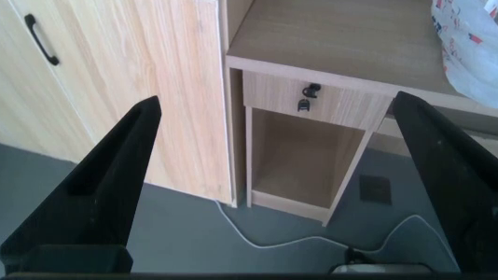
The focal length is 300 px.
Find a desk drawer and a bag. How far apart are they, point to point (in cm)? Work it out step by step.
Desk drawer: pixel (347, 107), depth ~ 57.7 cm
Bag: pixel (492, 57), depth ~ 42.8 cm
Gap in the image plane ~ 17.3 cm
Depth gap = 57.7 - 42.8 = 14.9 cm
Distance = sqrt(gap in the image plane**2 + depth gap**2) = sqrt(17.3**2 + 14.9**2) = 22.8 cm
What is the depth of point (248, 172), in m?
0.847
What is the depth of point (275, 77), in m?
0.557
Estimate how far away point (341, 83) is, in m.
0.519
